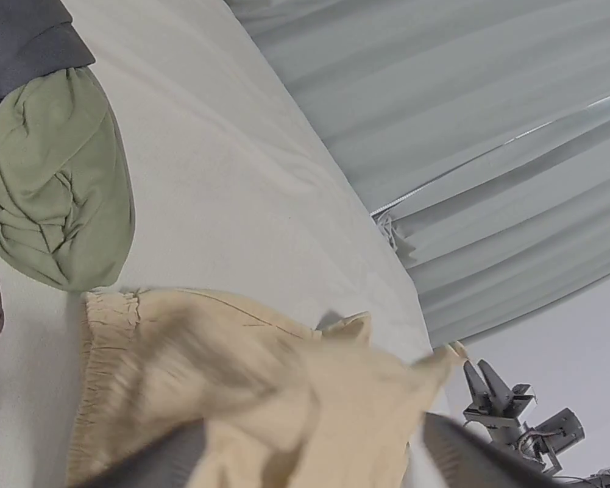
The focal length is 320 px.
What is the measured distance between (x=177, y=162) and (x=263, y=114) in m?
0.379

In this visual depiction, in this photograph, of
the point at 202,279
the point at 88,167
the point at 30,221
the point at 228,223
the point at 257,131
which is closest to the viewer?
the point at 30,221

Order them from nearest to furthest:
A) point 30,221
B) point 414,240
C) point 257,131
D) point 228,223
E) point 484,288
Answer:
point 30,221 → point 228,223 → point 257,131 → point 414,240 → point 484,288

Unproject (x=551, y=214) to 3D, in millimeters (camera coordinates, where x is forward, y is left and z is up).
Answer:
(1357, -1257, 162)

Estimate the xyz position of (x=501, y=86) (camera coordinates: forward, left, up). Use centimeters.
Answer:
(98.3, -72.2, 59.0)

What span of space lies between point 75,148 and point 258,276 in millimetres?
219

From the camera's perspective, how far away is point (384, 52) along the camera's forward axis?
3.120ft

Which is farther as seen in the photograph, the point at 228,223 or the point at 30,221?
the point at 228,223

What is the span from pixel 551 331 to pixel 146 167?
93.79 inches

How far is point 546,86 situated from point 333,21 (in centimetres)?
84.7

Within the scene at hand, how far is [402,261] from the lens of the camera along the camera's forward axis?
1588 mm

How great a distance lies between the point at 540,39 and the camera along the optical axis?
85.0 cm

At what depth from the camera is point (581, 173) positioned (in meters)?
1.160

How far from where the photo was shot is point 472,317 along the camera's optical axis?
1.851 meters

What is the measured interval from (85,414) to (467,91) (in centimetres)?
130.1

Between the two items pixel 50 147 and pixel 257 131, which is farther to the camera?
pixel 257 131

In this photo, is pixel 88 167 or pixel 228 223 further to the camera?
pixel 228 223

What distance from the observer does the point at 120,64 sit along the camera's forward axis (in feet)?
0.867

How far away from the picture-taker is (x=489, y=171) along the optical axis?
4.009 feet

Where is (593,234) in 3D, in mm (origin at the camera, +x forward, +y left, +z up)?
(1410, -1648, 72)

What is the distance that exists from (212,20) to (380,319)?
0.786 m

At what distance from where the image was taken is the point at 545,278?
1635 mm

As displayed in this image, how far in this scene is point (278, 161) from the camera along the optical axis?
56.1cm
